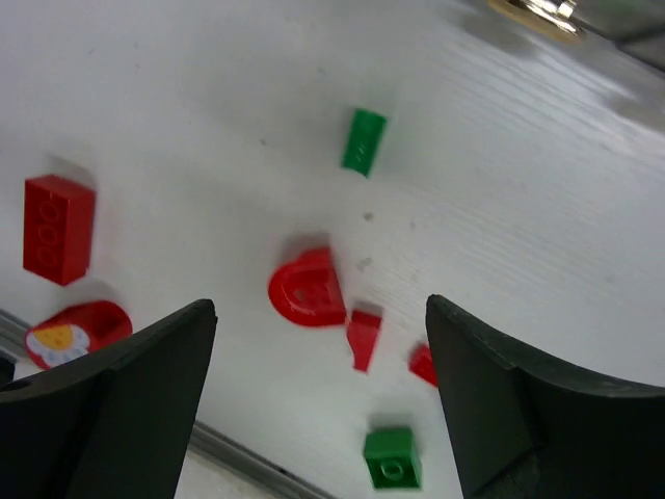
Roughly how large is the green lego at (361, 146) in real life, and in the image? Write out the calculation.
True size ≈ 3.0 cm
Edge pixels: (354, 169), (372, 113)
Size in pixels = sqrt((372 - 354)^2 + (169 - 113)^2) = 59 px
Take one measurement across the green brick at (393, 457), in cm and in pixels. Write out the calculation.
True size ≈ 3.4 cm
Edge pixels: (365, 459), (418, 457)
Size in pixels = sqrt((418 - 365)^2 + (459 - 457)^2) = 53 px
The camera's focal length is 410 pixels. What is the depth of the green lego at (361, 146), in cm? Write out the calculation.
Distance = focal length * true size / size in pixels = 410 * 3.0 / 59 = 20.8 cm
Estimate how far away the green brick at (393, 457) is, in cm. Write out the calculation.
Distance = focal length * true size / size in pixels = 410 * 3.4 / 53 = 26.3 cm
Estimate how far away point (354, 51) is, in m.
0.198
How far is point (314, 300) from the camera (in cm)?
23.7
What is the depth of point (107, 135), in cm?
24.2
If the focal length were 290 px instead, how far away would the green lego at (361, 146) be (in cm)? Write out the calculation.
Distance = focal length * true size / size in pixels = 290 * 3.0 / 59 = 14.7 cm
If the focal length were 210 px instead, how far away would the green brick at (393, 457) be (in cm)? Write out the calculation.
Distance = focal length * true size / size in pixels = 210 * 3.4 / 53 = 13.5 cm
